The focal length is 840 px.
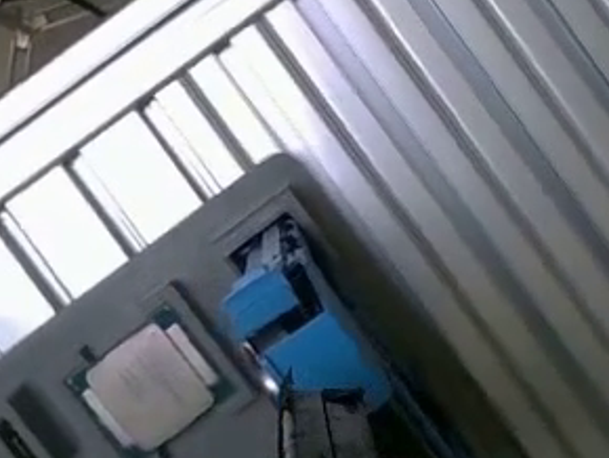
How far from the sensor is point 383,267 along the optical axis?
0.354 meters

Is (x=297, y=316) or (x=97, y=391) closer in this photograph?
(x=297, y=316)

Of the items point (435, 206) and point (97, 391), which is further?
point (435, 206)

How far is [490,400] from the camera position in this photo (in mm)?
361

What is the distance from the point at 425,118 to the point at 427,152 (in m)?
0.014

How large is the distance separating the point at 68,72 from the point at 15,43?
672 millimetres

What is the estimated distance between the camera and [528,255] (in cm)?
35.7

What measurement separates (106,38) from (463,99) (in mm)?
151

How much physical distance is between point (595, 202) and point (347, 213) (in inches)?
4.12

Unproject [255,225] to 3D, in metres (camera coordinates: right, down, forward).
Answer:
(-0.020, -0.002, 0.333)

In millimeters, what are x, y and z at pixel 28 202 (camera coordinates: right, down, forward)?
(-116, -11, 343)

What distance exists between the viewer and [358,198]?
0.351 metres

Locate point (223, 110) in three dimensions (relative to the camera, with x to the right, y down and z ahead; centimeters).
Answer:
(-3.4, -5.0, 34.5)

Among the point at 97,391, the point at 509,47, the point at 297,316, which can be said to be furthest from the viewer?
the point at 509,47

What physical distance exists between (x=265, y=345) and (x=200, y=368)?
137 mm

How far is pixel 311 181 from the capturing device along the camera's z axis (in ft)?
1.136

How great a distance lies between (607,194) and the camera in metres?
0.357

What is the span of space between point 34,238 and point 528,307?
8.25 inches

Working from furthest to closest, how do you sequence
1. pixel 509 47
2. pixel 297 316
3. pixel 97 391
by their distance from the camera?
pixel 509 47, pixel 97 391, pixel 297 316

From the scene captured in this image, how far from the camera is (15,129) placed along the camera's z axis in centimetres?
34.0

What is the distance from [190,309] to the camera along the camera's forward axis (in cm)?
33.2

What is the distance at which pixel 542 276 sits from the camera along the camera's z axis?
358 millimetres

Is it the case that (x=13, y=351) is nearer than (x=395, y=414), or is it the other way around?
(x=395, y=414)
